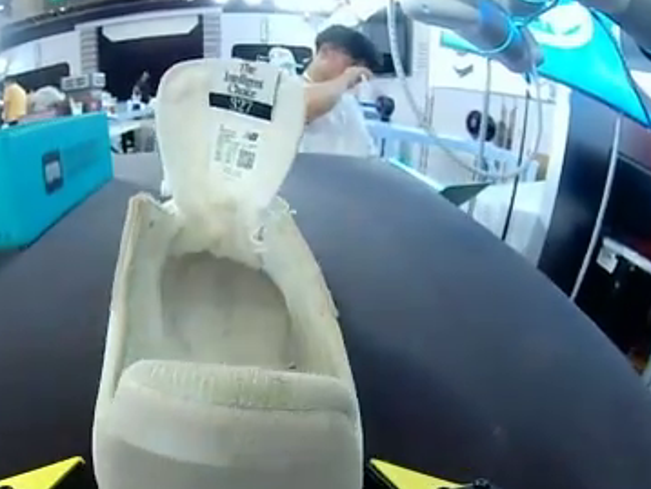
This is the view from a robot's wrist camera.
I'm checking: the spot at pixel (453, 73) further than 800 cm from the camera? Answer yes or no. No
I'm checking: the spot at pixel (437, 80) further than 200 cm from the camera? Answer yes or no. Yes
I'm checking: the spot at pixel (431, 473) further than 7 cm from the camera? Answer yes or no. Yes
I'm checking: the spot at pixel (471, 384) further than 10 cm from the camera? Answer yes or no. Yes
I'm checking: the spot at pixel (150, 448) further than 4 cm from the camera? Answer yes or no. Yes
